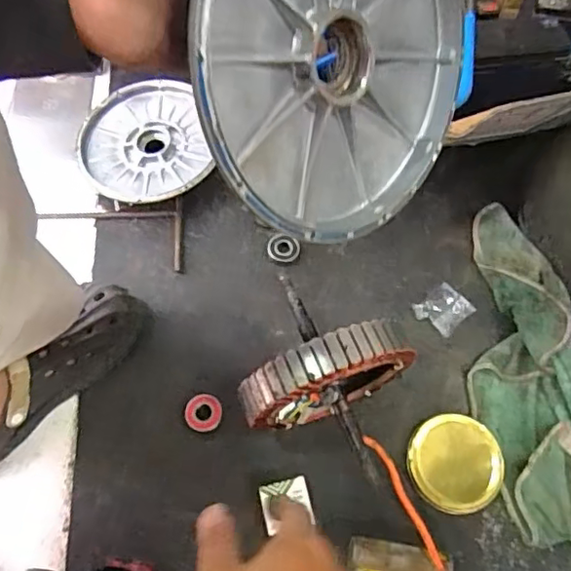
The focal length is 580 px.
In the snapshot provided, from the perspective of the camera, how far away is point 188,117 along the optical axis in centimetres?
90.7

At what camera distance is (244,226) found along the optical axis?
877 mm

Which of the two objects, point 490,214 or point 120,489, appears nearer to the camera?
point 120,489

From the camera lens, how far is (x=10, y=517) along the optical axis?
2.344 ft

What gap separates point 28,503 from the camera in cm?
72.2

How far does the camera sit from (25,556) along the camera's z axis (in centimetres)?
69.8

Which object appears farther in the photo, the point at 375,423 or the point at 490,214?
the point at 490,214

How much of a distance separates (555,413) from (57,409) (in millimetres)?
646

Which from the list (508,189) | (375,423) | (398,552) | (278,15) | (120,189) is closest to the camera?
(278,15)

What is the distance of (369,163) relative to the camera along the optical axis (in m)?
0.422

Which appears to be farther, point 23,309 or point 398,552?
point 398,552

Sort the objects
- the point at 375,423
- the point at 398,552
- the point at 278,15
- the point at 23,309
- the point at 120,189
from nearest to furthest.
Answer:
the point at 278,15, the point at 23,309, the point at 398,552, the point at 375,423, the point at 120,189

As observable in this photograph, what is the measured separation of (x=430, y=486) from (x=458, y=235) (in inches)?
14.44

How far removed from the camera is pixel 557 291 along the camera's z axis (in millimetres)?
790

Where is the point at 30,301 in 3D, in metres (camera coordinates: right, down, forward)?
(-0.264, 0.016, 0.609)

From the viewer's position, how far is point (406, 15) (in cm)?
39.7

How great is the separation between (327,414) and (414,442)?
115mm

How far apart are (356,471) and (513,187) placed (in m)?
0.521

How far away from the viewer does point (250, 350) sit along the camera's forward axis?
795mm

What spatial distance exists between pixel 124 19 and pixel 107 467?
57.1 cm

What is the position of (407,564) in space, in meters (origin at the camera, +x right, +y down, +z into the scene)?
(0.136, 0.310, 0.658)

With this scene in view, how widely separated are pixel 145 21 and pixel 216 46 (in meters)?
0.038

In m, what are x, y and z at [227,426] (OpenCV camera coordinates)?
(-0.073, 0.178, 0.746)
